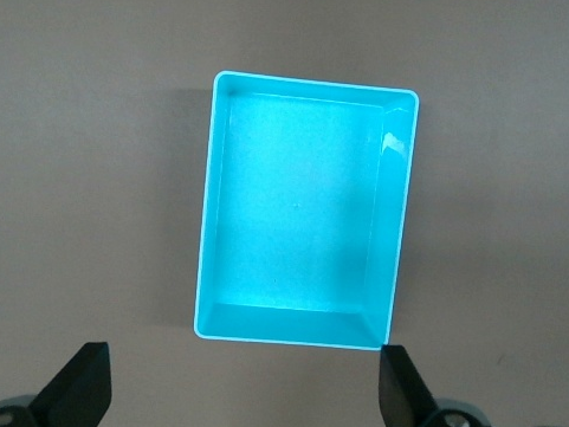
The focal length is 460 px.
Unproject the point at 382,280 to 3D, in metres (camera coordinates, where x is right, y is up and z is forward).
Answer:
(0.129, -0.088, 0.608)

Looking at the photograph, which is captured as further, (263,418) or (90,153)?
(263,418)

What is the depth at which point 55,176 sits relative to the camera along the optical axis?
0.621m

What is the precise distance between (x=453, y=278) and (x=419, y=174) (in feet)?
0.538

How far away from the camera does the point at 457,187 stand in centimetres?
66.7

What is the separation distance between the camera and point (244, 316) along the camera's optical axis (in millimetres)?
628

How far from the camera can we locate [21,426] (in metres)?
0.108

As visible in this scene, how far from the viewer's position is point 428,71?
2.105 ft

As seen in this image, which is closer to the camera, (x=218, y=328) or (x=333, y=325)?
(x=218, y=328)

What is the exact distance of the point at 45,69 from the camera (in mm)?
601

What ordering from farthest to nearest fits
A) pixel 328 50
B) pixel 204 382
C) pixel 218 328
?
1. pixel 204 382
2. pixel 328 50
3. pixel 218 328

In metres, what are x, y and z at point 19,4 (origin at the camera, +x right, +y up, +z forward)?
(-0.353, 0.278, 0.587)

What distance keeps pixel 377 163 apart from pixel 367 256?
0.134 m

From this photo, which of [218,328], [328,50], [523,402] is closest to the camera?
[218,328]

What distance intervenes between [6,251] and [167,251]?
0.224 meters

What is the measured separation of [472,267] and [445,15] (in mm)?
364

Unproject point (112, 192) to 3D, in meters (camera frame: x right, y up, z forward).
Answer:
(-0.239, 0.030, 0.630)

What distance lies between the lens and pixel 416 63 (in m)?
0.639

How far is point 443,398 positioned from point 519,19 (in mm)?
567

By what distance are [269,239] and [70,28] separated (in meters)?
0.393

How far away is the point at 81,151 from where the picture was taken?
620 millimetres

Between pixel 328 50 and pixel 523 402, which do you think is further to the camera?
pixel 523 402

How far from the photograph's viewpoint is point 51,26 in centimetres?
59.4
